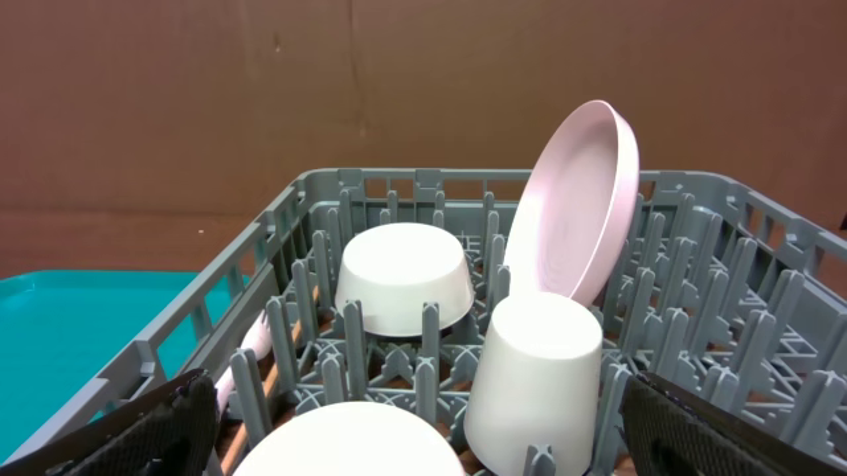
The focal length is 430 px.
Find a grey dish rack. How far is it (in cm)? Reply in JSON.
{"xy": [739, 295], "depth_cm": 37.6}
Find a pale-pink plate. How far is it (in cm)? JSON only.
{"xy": [572, 222], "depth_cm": 34.4}
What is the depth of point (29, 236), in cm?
60.8
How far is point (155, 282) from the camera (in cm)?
46.7
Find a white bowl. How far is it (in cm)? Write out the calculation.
Location: (404, 265)
Endpoints: (339, 280), (470, 280)
Size in pixels = 470 - 339 = 131 px
Physical size ~ 10.2 cm
Distance = focal length * physical size / size in pixels = 430 * 10.2 / 131 = 33.5 cm
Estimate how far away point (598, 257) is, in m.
0.242
